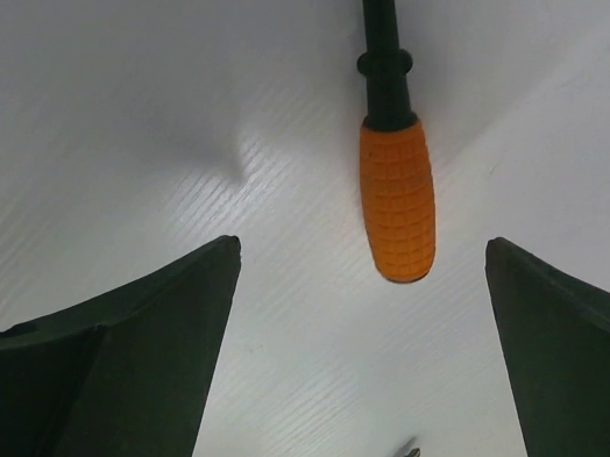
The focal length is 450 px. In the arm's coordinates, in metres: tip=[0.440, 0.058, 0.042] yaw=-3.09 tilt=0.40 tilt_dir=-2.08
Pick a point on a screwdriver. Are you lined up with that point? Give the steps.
Screwdriver: at (397, 195)
Going straight down, the gripper lands at: (344, 199)
Gap right in the image: about 0.015 m
Gap up in the image: about 0.012 m
Image right, in the arm's axes = (cos(yaw), sin(yaw)) = (cos(-3.09), sin(-3.09)) = (-0.999, -0.052)
Image up, in the arm's axes = (-sin(yaw), cos(yaw)) = (0.052, -0.999)
Move = gap right * image right + gap up * image up = 0.015 * (-0.999, -0.052) + 0.012 * (0.052, -0.999) = (-0.014, -0.013) m
New position = tip + move = (0.440, 0.058) + (-0.014, -0.013) = (0.426, 0.045) m
Distance to move = sqrt((-0.014)^2 + (-0.013)^2) = 0.019 m
Lined up (within 0.02 m)? 0.019 < 0.02, so yes
